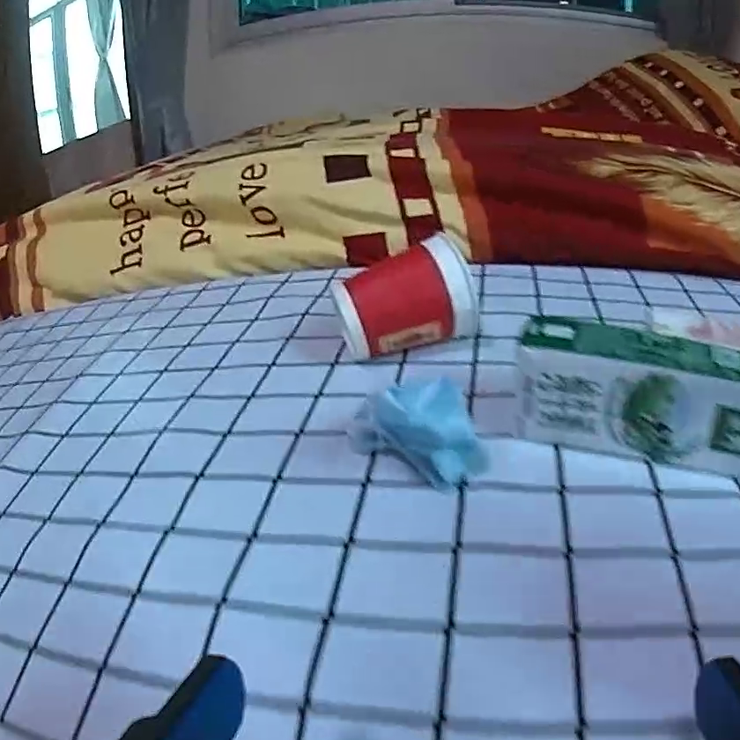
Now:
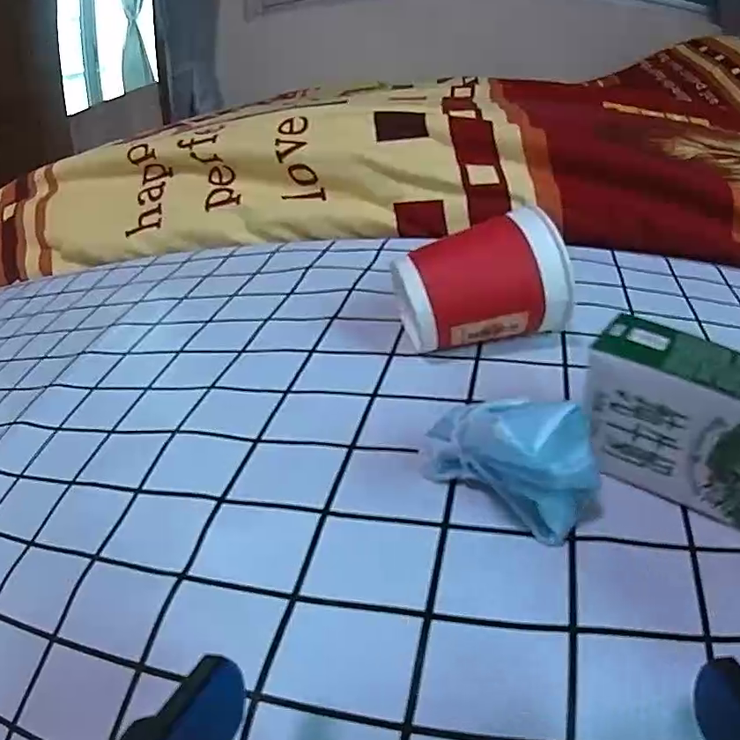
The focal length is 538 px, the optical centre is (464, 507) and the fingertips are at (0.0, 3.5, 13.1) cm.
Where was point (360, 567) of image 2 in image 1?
[301, 516]
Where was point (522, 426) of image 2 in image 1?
[407, 398]
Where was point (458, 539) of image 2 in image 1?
[375, 493]
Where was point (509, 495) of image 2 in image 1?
[411, 455]
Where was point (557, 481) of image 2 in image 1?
[443, 439]
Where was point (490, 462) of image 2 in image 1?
[394, 431]
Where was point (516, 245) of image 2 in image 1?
[427, 269]
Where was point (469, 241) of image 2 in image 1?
[391, 269]
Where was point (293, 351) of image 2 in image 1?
[256, 366]
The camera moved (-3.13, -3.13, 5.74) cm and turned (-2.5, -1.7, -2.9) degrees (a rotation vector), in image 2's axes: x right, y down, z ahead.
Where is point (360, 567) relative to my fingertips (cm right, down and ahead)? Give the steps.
Same point in image 1: (301, 516)
Lens distortion: small
With the camera's turn undone = (301, 516) rotated by (2.5, 1.7, 2.9) degrees = (319, 485)
Parallax in y = 485 - 567 = -82 px
Pixels from centre = 485 - 507 = -22 px
Depth = (focal length · move down - pixels from centre · move ahead) / parallax = (538 · (-3.13) - (-22) · 5.74) / (-82) = (-1683.94 - (-126.28)) / (-82) = -1557.66 / (-82) = 19.0 cm
Right of the camera = (x - centre x) · depth / focal length = (360 - 464) · 19.0 / 538 = -3.7 cm
Down from the camera = (y - centre y) · depth / focal length = (567 - 507) · 19.0 / 538 = 2.1 cm
Offset = (right, down, depth) - fingertips = (-3.7, 2.1, 19.0) - (0.0, 3.5, 13.1) = (-3.7, -1.4, 5.9) cm
Would the fingertips close on that exact spot? no
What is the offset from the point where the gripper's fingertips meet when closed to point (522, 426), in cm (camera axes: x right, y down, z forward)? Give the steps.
Same point in image 1: (407, 398)
Lens distortion: small
With the camera's turn undone = (407, 398) rotated by (2.5, 1.7, 2.9) degrees = (429, 371)
Parallax in x = 429 - 522 = -93 px
Pixels from centre = 429 - 464 = -35 px
Depth = (focal length · move right - pixels from centre · move ahead) / parallax = (538 · (-3.13) - (-35) · 5.74) / (-93) = (-1683.94 - (-200.9)) / (-93) = -1483.04 / (-93) = 15.9 cm
Right of the camera = (x - centre x) · depth / focal length = (522 - 464) · 15.9 / 538 = 1.7 cm
Down from the camera = (y - centre y) · depth / focal length = (426 - 507) · 15.9 / 538 = -2.4 cm
Offset = (right, down, depth) - fingertips = (1.7, -2.4, 15.9) - (0.0, 3.5, 13.1) = (1.7, -5.9, 2.8) cm
Would the fingertips close on that exact spot? no
